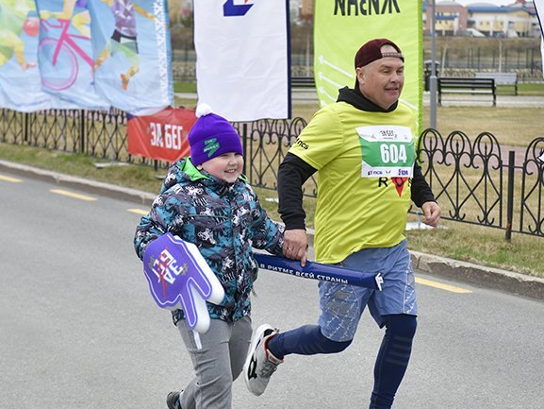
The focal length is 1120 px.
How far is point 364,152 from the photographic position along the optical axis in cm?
523

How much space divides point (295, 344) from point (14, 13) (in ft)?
47.1

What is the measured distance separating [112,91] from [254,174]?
2.33 metres

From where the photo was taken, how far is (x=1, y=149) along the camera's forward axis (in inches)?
724

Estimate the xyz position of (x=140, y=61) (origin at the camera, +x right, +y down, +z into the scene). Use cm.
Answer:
(-177, -192, 1515)

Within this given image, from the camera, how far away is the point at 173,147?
14482mm

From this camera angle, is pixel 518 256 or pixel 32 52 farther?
pixel 32 52

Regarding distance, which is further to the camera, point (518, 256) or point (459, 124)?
point (459, 124)

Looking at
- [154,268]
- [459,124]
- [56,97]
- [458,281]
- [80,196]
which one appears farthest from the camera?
[459,124]

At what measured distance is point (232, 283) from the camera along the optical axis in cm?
468

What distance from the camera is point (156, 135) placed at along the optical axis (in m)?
14.9

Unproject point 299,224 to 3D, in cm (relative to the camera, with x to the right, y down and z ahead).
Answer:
(12, 9, 501)

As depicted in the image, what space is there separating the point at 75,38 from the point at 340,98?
471 inches

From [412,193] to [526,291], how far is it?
3.46 meters

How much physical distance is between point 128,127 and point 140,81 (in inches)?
28.3

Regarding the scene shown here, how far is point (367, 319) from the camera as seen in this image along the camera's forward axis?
25.9 feet

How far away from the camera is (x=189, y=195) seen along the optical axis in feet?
15.2

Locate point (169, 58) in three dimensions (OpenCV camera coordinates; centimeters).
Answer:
(-136, -193, 1483)

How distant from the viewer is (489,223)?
10863mm

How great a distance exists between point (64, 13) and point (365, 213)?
12.5m

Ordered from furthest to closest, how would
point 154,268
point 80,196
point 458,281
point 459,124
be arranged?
1. point 459,124
2. point 80,196
3. point 458,281
4. point 154,268

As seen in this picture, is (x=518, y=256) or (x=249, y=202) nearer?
(x=249, y=202)

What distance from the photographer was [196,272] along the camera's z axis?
4.41 m
